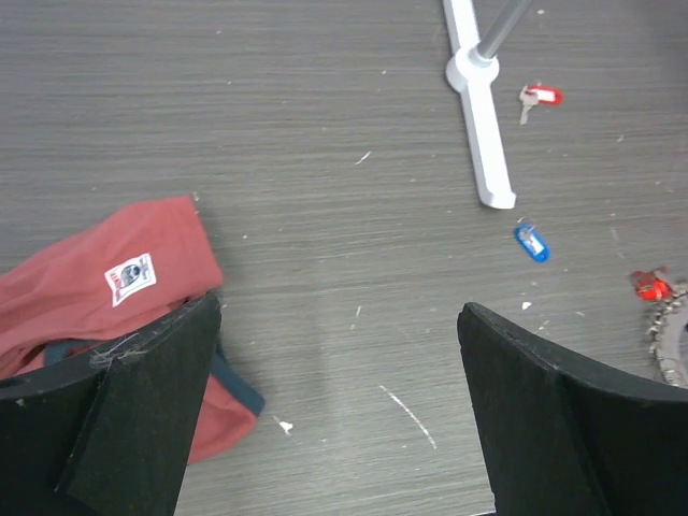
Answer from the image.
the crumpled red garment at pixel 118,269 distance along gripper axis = 13.8 centimeters
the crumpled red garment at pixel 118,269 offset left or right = 19.1 centimeters to the left
